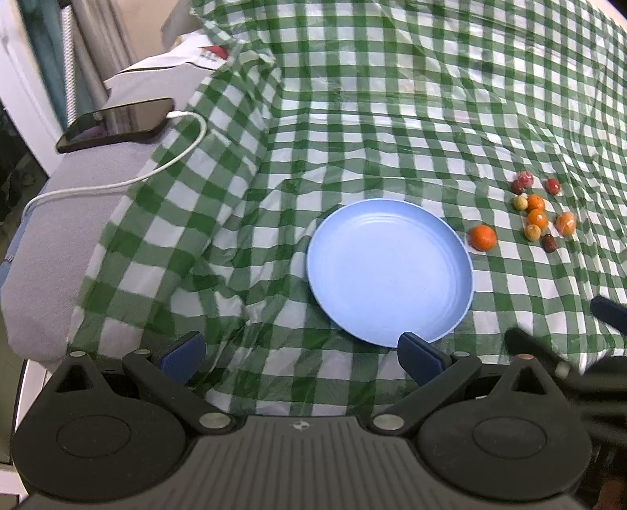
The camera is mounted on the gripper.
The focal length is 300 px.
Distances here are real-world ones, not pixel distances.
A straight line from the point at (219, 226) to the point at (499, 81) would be 679 millimetres long.
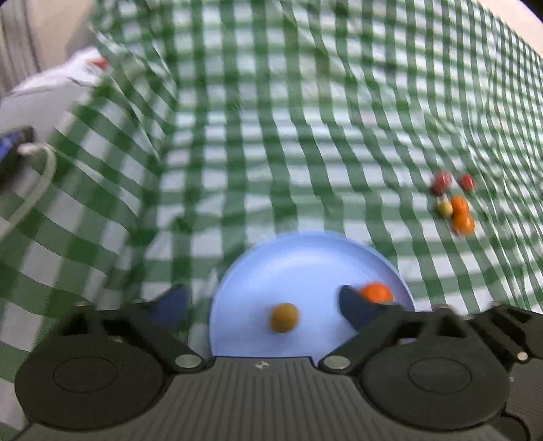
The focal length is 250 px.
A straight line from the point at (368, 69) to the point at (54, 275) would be 628 millimetres long.
